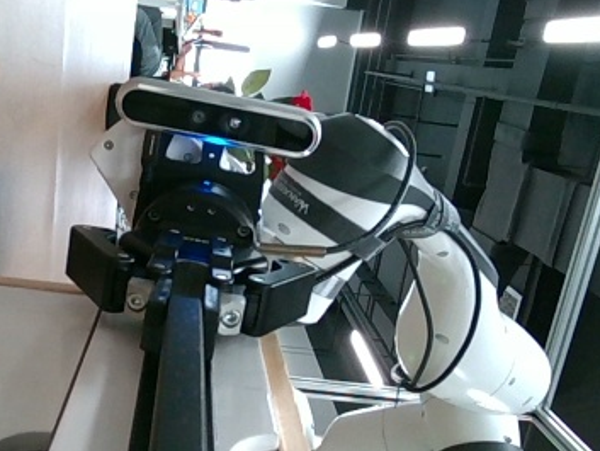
From the viewpoint of this photo, the bar @ (174, 431) is sixteen centimetres away.
From the lens, the spot at pixel (174, 218) is about thirty-two centimetres away.
The spot at pixel (124, 385) and the spot at pixel (84, 259) differ in depth, and the closer of them is the spot at pixel (124, 385).
In the comparison between the spot at pixel (136, 450) and the spot at pixel (14, 51), the closer to the camera is the spot at pixel (136, 450).
